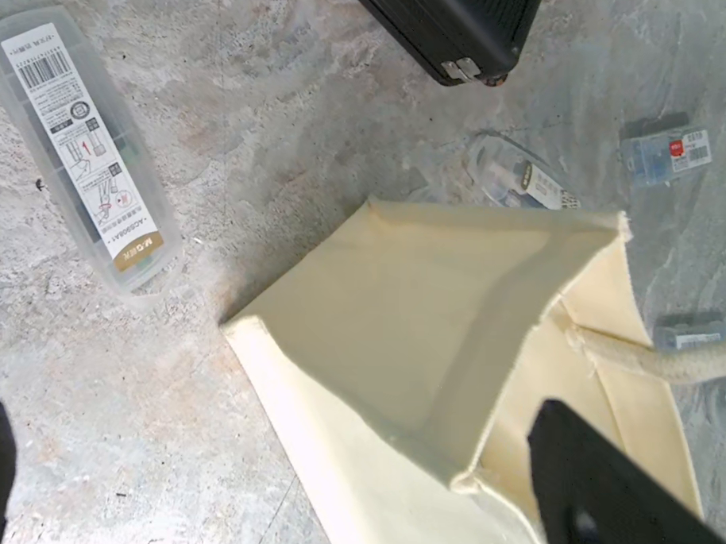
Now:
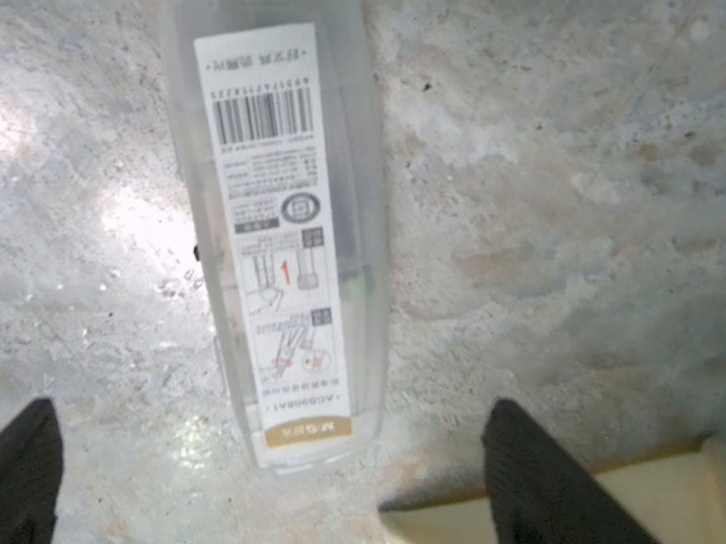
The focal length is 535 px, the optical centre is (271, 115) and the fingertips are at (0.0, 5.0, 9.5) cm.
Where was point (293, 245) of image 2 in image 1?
[83, 131]
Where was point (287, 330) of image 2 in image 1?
[100, 184]
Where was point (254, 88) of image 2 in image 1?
[36, 57]
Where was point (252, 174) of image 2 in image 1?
[49, 99]
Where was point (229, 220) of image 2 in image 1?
[46, 128]
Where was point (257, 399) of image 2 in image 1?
[100, 236]
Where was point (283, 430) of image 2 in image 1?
[123, 254]
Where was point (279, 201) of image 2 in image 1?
[68, 109]
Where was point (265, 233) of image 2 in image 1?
[67, 129]
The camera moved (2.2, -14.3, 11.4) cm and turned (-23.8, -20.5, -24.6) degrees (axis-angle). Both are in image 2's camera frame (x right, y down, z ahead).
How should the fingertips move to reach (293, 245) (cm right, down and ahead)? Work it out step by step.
Same point in image 1: (83, 131)
Lens distortion: small
Corrected for the turn = (83, 131) rotated by (23.8, 20.5, 24.6) degrees = (331, -136)
Disparity in y = -136 - 245 = -381 px
Pixels from centre = -136 - 115 = -251 px
Depth = (focal length * move down - pixels from centre * move ahead) / disparity = (535 * (-14.3) - (-251) * 11.4) / (-381) = (-7650.5 - (-2861.4)) / (-381) = -4789.1 / (-381) = 12.6 cm
Right of the camera: about 0.5 cm
Down from the camera: about 2.8 cm
From the fingertips = (right, down, depth) - fingertips = (0.5, 2.8, 12.6) - (0.0, 5.0, 9.5) = (0.5, -2.2, 3.1) cm
Between the fingers? no
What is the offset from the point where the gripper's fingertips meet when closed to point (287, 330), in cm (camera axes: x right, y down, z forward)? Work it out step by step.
Same point in image 1: (100, 184)
Lens distortion: small
Corrected for the turn = (100, 184) rotated by (23.8, 20.5, 24.6) degrees = (326, -74)
Disparity in y = -74 - 330 = -404 px
Pixels from centre = -74 - 115 = -189 px
Depth = (focal length * move down - pixels from centre * move ahead) / disparity = (535 * (-14.3) - (-189) * 11.4) / (-404) = (-7650.5 - (-2154.6)) / (-404) = -5495.9 / (-404) = 13.6 cm
Right of the camera: about 0.4 cm
Down from the camera: about 5.1 cm
From the fingertips = (right, down, depth) - fingertips = (0.4, 5.1, 13.6) - (0.0, 5.0, 9.5) = (0.4, 0.1, 4.1) cm
Between the fingers? no
